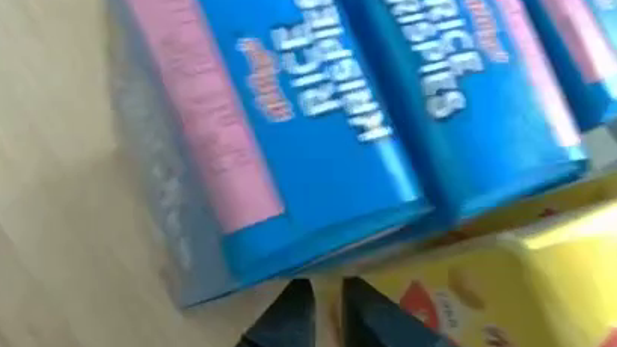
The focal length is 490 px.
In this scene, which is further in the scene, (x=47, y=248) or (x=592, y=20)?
(x=47, y=248)

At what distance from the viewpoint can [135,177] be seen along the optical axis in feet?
0.668

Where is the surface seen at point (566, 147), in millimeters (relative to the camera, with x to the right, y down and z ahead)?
(55, -5, 108)

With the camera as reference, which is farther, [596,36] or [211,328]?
[211,328]

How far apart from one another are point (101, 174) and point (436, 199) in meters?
0.149

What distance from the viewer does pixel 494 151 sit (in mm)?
102

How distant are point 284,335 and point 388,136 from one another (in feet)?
0.144

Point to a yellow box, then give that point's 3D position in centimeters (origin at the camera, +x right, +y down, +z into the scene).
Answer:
(581,304), at (5.8, 2.8, 10.4)

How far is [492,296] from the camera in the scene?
0.376ft

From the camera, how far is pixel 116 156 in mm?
203

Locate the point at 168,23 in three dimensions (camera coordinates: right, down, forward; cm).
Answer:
(-2.6, -2.7, 9.0)

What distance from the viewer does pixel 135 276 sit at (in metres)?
0.192

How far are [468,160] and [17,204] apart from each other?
16.9 centimetres

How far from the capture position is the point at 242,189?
3.31 inches

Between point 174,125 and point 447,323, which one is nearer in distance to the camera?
point 174,125

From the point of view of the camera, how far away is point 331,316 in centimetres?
21.2

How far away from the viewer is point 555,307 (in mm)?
103

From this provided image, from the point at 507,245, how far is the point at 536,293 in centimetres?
1.2
